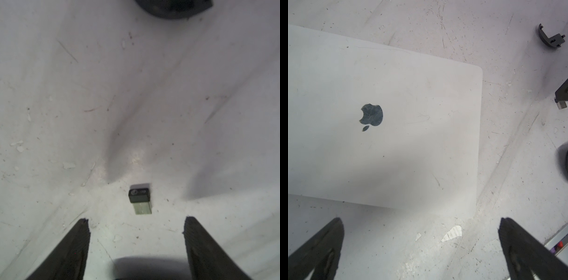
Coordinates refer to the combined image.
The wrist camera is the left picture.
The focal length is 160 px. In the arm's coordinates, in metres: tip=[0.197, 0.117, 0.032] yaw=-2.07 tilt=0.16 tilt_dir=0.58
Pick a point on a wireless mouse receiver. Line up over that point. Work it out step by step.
Wireless mouse receiver: at (139, 201)
Spot straight below the gripper: (139, 205)
Offset right in the picture ≈ 0.000 m
Offset up in the picture ≈ 0.004 m
Picture right, in the arm's axes = (cos(yaw), sin(yaw)) = (cos(-2.07), sin(-2.07)) = (-0.479, -0.878)
Picture up, in the arm's axes = (-sin(yaw), cos(yaw)) = (0.878, -0.479)
Move = offset right · picture right + offset up · picture up = 0.000 · (-0.479, -0.878) + 0.004 · (0.878, -0.479) = (0.004, -0.002) m
Goal = tip + move = (0.197, 0.117) + (0.004, -0.002) = (0.201, 0.115) m
Distance to move = √(0.004² + (-0.002)²) = 0.004 m
Lined up already (within 0.02 m)? 0.004 < 0.02, so yes
